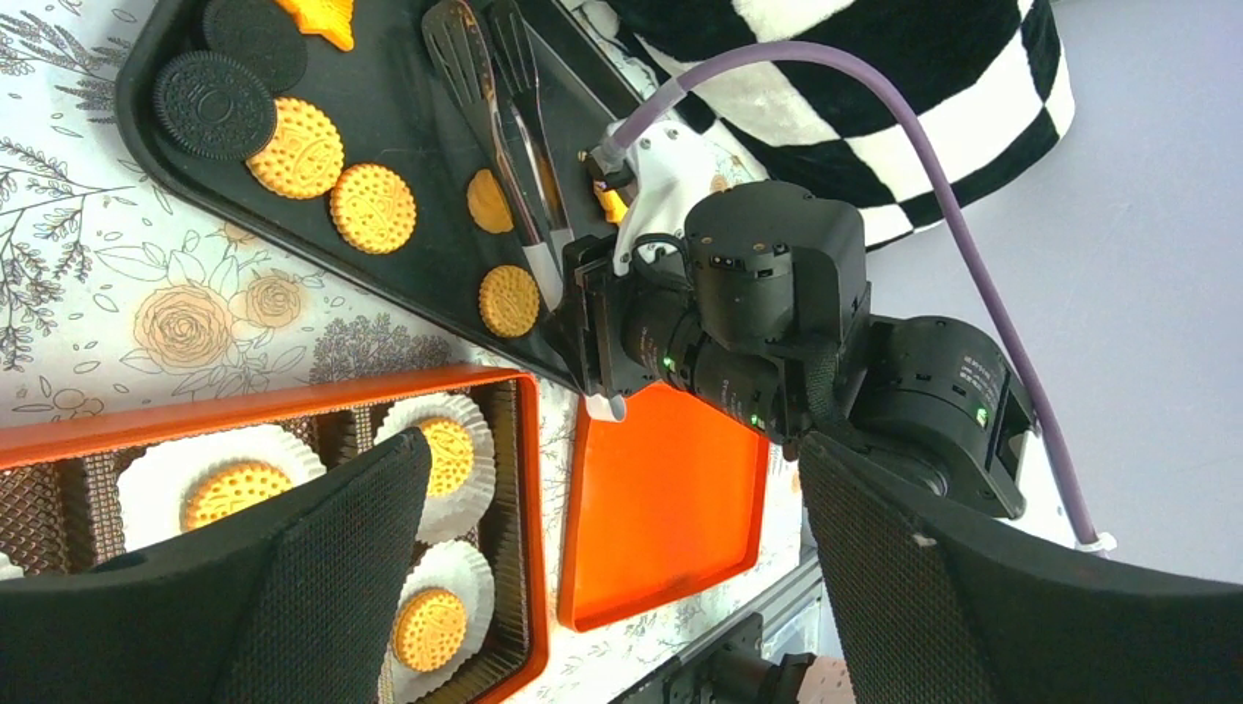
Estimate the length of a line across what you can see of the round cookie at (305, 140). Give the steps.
Actual span ≈ 4.8 cm
Edge pixels: (281, 194), (320, 110)
Apparent span = √((320 - 281)² + (194 - 110)²) = 93 px
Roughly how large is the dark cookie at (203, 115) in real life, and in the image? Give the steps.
Actual span ≈ 4.5 cm
Edge pixels: (174, 140), (253, 74)
Apparent span = √((253 - 174)² + (140 - 74)²) = 103 px
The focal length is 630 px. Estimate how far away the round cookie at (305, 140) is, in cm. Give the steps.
Distance from the camera = focal length · actual span / apparent span = 630 · 4.8 / 93 = 32.5 cm
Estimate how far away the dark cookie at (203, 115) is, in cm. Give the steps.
Distance from the camera = focal length · actual span / apparent span = 630 · 4.5 / 103 = 27.5 cm
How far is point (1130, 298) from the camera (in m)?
0.697
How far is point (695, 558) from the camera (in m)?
0.653
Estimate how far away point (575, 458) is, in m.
0.499
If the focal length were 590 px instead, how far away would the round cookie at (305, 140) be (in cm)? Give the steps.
Distance from the camera = focal length · actual span / apparent span = 590 · 4.8 / 93 = 30.5 cm
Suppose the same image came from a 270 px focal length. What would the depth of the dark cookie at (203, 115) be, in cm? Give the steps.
Distance from the camera = focal length · actual span / apparent span = 270 · 4.5 / 103 = 11.8 cm
